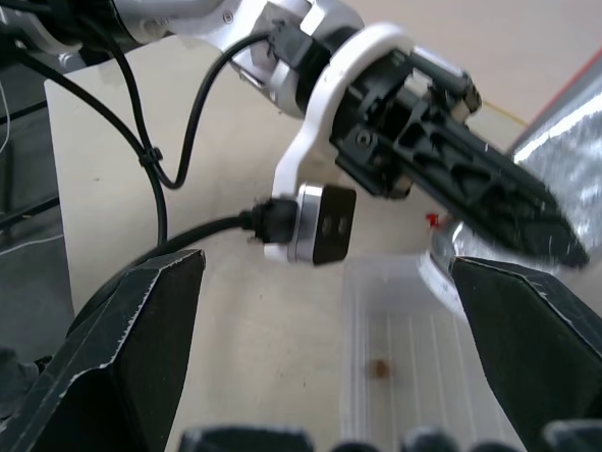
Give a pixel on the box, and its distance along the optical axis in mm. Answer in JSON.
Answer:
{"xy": [422, 378], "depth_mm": 224}

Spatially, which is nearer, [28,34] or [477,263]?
[477,263]

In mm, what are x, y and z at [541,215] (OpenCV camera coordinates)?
(79, -3, 133)

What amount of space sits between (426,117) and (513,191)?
41 mm

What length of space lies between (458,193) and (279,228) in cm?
6.8

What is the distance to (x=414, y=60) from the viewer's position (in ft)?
0.520

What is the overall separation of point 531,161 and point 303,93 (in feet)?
0.353

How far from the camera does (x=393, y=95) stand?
15.8 centimetres

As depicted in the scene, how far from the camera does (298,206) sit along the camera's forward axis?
0.537ft

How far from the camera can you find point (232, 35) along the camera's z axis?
212mm

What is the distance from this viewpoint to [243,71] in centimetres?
21.9

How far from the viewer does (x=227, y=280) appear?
29.0 centimetres

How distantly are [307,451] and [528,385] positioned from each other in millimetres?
47

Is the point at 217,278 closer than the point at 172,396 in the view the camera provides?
No

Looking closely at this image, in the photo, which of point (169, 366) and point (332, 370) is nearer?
point (169, 366)

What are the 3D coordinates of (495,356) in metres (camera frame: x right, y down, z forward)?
(0.041, 0.027, 0.085)

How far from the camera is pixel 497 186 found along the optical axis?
0.137 metres

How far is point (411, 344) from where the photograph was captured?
238mm
